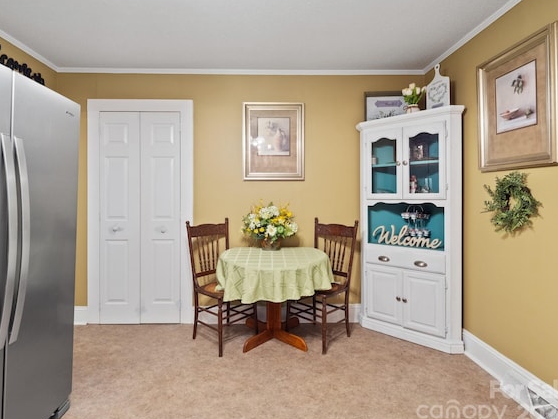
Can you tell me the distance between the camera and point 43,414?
1.70 m

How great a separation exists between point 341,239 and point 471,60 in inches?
75.5

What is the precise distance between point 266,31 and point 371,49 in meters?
0.99

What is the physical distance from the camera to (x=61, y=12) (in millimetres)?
2132

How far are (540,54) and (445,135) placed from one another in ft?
2.71

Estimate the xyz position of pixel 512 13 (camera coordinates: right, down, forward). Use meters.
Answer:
(1.59, -1.34, 2.12)

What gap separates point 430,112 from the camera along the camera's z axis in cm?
267

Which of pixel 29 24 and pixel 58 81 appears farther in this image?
pixel 58 81

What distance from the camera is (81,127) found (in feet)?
10.1

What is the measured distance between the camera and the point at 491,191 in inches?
91.5

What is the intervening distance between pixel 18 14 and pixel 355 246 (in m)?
3.39

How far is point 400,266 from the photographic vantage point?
9.48 feet

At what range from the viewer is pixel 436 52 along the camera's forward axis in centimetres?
286

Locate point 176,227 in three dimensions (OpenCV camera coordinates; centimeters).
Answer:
(-106, 18, 320)

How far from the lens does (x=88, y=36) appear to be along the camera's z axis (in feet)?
8.06

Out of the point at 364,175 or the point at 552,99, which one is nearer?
the point at 552,99

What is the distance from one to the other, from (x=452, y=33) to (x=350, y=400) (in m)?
2.87

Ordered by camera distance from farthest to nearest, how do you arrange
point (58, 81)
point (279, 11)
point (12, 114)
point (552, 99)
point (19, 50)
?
point (58, 81), point (19, 50), point (279, 11), point (552, 99), point (12, 114)

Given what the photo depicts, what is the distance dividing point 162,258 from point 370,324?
7.19 feet

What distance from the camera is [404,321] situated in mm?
2898

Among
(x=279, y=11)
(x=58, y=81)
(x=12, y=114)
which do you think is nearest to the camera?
(x=12, y=114)

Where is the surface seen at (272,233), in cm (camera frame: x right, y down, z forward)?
(-6, 22, 289)

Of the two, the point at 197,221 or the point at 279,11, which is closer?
the point at 279,11
